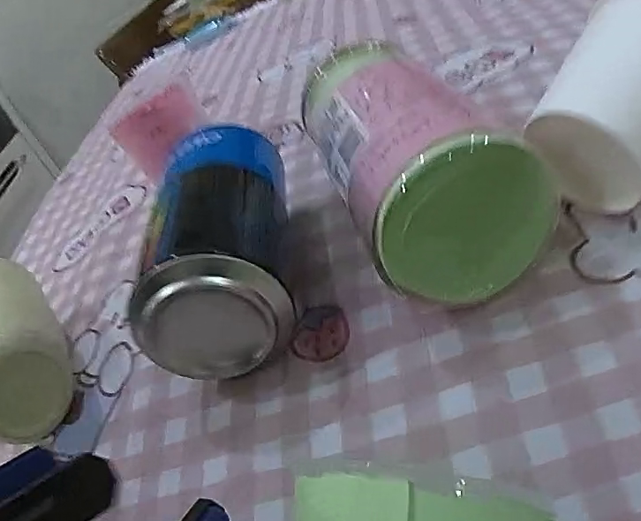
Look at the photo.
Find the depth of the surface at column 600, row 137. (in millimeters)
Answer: It's 169 mm away.
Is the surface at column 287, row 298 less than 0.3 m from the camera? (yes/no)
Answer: yes
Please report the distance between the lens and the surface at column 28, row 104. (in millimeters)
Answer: Depth: 1397 mm.
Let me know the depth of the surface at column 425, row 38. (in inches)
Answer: Estimated at 16.1 in.
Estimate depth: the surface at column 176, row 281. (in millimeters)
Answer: 185 mm.
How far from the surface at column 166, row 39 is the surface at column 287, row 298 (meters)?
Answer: Estimated: 0.877 m.
